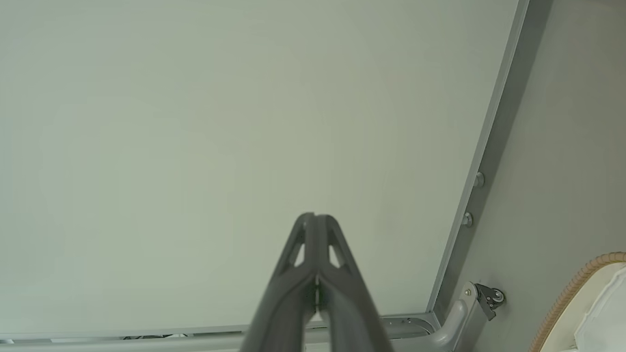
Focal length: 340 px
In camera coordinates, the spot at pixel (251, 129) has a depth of 64.2cm.
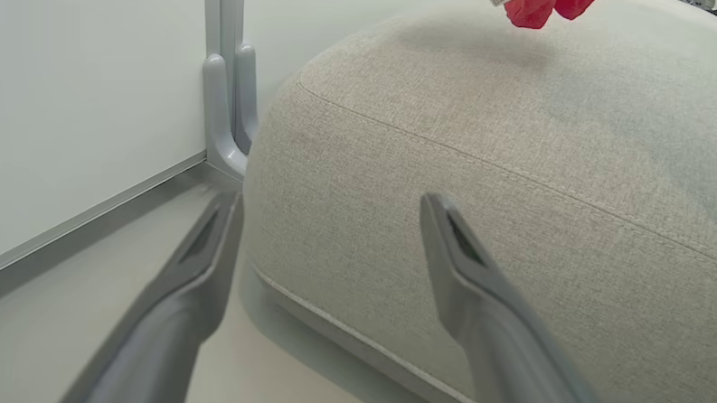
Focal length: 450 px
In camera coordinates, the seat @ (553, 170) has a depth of 33.6cm.
